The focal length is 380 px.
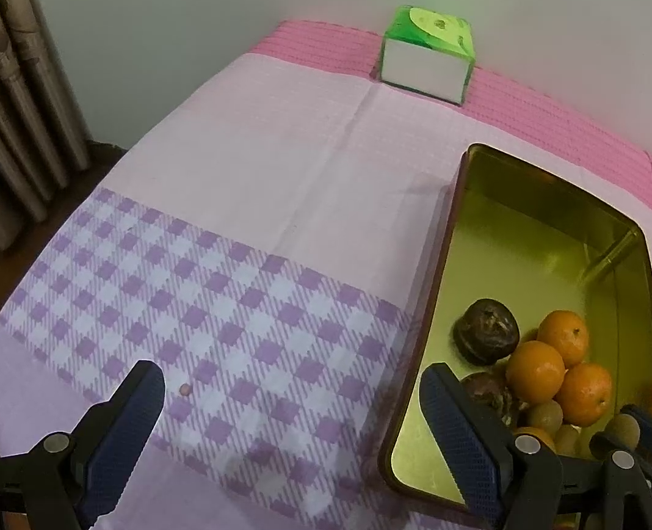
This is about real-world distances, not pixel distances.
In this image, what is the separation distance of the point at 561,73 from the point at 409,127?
27.7 centimetres

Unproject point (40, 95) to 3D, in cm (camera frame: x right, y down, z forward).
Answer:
(-70.7, -43.2, 67.1)

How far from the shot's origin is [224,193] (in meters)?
0.265

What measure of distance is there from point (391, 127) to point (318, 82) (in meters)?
0.098

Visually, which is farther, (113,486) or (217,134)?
(217,134)

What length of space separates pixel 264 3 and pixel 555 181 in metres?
0.468

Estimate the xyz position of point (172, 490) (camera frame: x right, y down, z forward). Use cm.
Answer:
(-7.7, 11.9, 15.9)

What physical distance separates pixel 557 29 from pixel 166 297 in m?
0.520

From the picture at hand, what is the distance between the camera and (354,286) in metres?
0.232

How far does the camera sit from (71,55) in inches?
25.57

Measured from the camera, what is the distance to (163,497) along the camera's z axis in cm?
15.6

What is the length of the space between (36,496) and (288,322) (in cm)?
17.4

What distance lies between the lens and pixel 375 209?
26.8 cm

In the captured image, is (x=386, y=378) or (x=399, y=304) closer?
(x=386, y=378)

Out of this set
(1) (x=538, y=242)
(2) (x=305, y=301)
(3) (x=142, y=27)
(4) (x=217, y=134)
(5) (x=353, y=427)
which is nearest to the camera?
(5) (x=353, y=427)

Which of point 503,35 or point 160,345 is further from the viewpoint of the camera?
point 503,35

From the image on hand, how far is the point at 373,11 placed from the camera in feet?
1.379

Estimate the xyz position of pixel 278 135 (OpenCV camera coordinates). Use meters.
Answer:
(-0.039, -0.110, 0.305)

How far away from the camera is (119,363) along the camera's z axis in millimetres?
193

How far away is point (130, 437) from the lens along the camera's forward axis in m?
0.078

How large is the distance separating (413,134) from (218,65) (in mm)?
439

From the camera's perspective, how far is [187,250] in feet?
0.776

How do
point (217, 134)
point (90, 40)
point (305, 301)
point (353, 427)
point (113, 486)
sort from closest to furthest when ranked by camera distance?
point (113, 486), point (353, 427), point (305, 301), point (217, 134), point (90, 40)
